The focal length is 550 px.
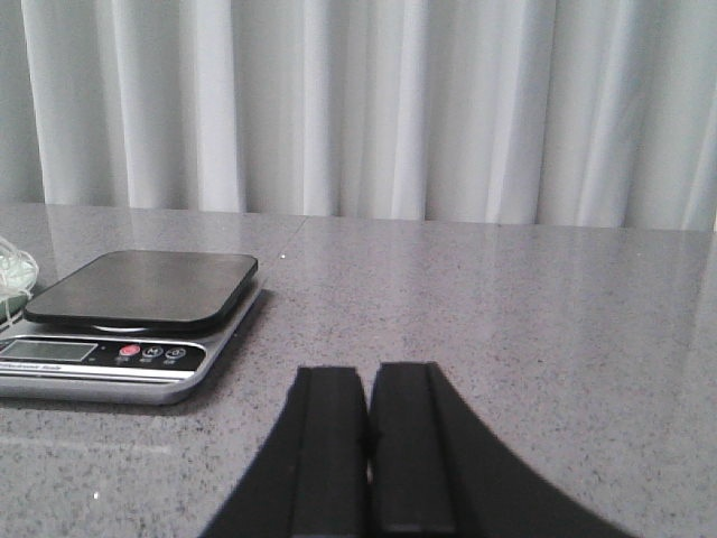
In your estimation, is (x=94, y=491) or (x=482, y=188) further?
(x=482, y=188)

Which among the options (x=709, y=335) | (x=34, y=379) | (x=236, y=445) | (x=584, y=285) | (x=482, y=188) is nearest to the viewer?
(x=236, y=445)

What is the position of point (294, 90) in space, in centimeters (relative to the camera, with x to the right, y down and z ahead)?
(-8.5, -23.2, 77.3)

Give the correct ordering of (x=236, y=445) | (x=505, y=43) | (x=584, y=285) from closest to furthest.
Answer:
1. (x=236, y=445)
2. (x=584, y=285)
3. (x=505, y=43)

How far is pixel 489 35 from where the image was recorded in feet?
2.363

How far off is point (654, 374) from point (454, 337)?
0.137m

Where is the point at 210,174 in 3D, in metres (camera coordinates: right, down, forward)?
(-0.214, -0.120, 0.815)

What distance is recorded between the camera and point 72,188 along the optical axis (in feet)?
2.768

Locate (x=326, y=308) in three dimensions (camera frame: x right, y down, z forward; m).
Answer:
(-0.024, 0.045, 0.474)

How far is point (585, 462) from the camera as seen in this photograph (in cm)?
28.9

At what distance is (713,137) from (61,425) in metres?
0.789

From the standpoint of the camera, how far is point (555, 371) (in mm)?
379

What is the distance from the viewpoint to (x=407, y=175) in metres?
0.782

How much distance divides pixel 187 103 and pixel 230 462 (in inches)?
25.19

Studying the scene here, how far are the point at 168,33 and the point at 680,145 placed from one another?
71.0 centimetres

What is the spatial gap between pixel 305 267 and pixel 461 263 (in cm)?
17.0

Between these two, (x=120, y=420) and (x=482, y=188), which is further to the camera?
(x=482, y=188)

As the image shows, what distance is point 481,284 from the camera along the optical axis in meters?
0.544

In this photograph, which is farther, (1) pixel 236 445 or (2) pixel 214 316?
(2) pixel 214 316

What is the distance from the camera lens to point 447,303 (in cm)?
49.4

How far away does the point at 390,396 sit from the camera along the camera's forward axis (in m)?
0.098

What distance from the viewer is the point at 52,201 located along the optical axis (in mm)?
841

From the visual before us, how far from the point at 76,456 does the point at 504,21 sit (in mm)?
672
